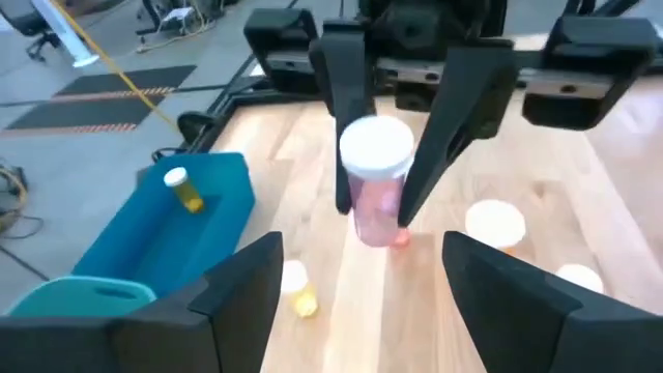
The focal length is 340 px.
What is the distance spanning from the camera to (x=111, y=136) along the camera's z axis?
7.967ft

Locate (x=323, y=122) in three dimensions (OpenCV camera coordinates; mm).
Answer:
(-17, -107, 539)

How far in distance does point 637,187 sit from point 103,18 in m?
6.562

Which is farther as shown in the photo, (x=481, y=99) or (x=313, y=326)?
(x=313, y=326)

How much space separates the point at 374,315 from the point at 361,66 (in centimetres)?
22.9

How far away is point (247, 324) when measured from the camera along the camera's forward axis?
0.076 metres

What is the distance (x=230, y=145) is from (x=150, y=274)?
0.771 feet

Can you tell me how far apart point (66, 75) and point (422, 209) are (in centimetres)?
453.2

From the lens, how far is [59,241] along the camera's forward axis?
1739 millimetres

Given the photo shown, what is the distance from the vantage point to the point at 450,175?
40.7 cm

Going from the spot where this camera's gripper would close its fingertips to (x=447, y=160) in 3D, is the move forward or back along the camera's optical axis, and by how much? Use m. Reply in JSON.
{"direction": "forward", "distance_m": 0.044}

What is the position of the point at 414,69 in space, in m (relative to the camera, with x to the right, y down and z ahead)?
(0.041, -0.060, 0.168)

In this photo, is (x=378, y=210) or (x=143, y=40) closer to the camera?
(x=378, y=210)

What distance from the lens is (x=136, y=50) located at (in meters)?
3.671

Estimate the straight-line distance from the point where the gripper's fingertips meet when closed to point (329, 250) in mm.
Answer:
259

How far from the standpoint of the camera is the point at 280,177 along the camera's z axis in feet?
1.522

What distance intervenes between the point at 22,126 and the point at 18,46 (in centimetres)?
258.2

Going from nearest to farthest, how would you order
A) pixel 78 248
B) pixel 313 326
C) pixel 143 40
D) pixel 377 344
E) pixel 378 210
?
pixel 378 210 < pixel 377 344 < pixel 313 326 < pixel 78 248 < pixel 143 40

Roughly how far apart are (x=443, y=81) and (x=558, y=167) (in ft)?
1.059

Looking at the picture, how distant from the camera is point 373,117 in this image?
0.430 ft

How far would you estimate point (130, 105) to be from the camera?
8.978 feet

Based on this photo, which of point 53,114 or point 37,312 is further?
point 53,114

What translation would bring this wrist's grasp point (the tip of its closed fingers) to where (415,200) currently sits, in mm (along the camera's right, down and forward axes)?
(24, -14, 31)

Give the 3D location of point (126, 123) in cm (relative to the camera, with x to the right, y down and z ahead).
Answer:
(-157.3, -50.0, 252.7)

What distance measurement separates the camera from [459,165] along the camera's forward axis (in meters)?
0.417

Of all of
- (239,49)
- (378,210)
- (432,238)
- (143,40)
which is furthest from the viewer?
(143,40)

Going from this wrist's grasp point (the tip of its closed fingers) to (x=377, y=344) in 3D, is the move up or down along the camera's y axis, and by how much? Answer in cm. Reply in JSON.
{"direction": "down", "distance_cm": 11.4}
